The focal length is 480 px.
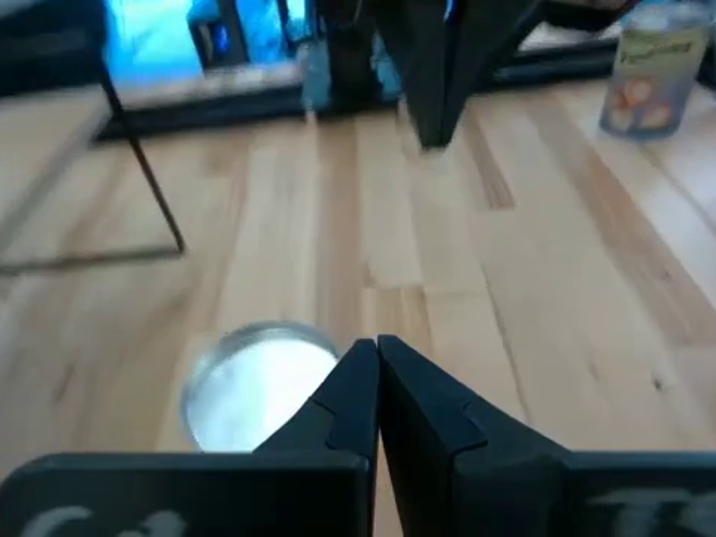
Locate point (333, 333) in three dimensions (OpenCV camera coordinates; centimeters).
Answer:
(-1.8, 4.5, 33.7)

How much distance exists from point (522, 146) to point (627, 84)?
0.10 meters

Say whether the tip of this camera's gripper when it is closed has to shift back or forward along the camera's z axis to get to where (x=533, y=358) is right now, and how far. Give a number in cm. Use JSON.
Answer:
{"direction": "forward", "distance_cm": 19.6}

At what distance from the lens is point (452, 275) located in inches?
14.42

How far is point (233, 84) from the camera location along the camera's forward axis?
25.36 inches

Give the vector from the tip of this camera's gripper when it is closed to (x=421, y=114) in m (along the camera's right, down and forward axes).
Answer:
(0.024, -0.087, 0.103)

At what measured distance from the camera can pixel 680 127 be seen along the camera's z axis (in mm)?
480

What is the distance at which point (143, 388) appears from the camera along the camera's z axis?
0.32 m

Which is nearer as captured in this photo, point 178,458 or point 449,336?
point 178,458

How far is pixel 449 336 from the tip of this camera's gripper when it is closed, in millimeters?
224

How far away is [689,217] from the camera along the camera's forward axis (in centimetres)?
38.5

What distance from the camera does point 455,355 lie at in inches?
12.32

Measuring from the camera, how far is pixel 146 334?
352 millimetres

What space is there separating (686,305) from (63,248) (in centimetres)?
51.0

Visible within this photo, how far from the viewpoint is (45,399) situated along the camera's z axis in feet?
1.04

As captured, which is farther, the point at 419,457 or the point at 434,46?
the point at 434,46

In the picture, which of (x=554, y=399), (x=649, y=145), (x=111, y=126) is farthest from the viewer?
(x=111, y=126)

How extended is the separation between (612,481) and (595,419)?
0.27 metres

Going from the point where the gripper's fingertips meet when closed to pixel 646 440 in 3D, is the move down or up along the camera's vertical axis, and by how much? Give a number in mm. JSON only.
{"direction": "down", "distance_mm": 71}

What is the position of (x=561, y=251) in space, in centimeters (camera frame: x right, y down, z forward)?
(15.2, -1.3, 37.2)

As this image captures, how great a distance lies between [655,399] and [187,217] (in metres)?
0.40

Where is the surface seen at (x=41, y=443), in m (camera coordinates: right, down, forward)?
(-0.202, 0.112, 0.292)

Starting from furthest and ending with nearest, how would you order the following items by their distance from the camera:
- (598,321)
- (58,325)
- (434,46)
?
(58,325)
(598,321)
(434,46)

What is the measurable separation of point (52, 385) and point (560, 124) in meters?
0.51

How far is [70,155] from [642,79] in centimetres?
45.9

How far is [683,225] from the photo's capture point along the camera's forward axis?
1.241 feet

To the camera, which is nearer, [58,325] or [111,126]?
[58,325]
